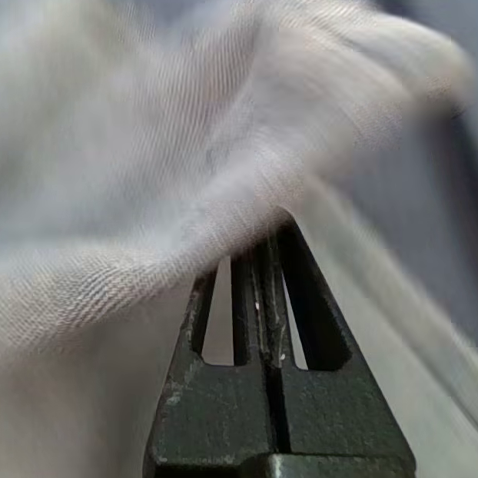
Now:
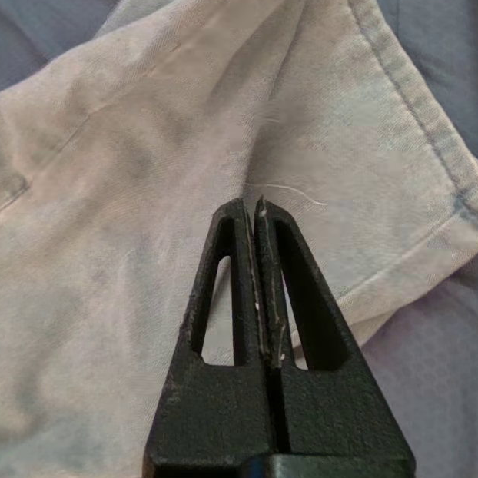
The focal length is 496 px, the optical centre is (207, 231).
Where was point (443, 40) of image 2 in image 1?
[393, 198]
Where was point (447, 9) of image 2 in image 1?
[388, 154]
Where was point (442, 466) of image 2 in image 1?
out of view
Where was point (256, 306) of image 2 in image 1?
on the gripper
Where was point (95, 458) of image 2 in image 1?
out of view
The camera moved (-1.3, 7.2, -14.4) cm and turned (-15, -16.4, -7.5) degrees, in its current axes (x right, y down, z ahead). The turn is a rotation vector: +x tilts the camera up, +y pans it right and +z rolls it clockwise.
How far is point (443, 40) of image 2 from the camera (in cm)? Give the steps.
Match in image 1: (393, 198)
Lens distortion: small
Without the rotation = (393, 198) rotated by (15, 16.4, 7.5) degrees = (610, 85)
Shift in x = 610 - 443 = 167 px
Pixels from centre = 610 - 207 = 403 px
Depth = (focal length * move right - pixels from centre * move ahead) / shift = (496 * (-1.3) - 403 * (-14.4)) / 167 = (-644.8 - (-5803.2)) / 167 = 5158.4 / 167 = 30.9 cm
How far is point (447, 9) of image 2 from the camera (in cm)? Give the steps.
Match in image 1: (388, 154)
Lens distortion: small
Without the rotation = (388, 154) rotated by (15, 16.4, 7.5) degrees = (620, 27)
Shift in x = 620 - 447 = 173 px
Pixels from centre = 620 - 207 = 413 px
Depth = (focal length * move right - pixels from centre * move ahead) / shift = (496 * (-1.3) - 413 * (-14.4)) / 173 = (-644.8 - (-5947.2)) / 173 = 5302.4 / 173 = 30.6 cm
